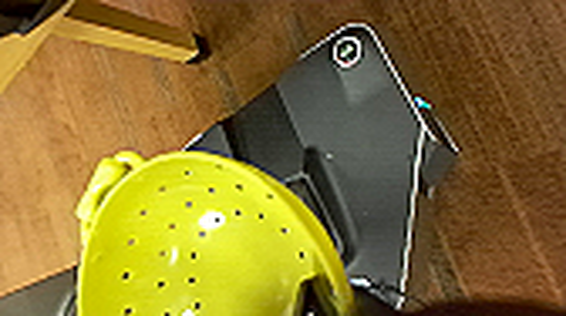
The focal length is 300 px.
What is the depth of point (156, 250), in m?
0.160
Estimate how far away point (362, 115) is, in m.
0.562
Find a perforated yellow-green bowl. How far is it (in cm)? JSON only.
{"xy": [207, 243], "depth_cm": 16.7}
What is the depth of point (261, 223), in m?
0.164
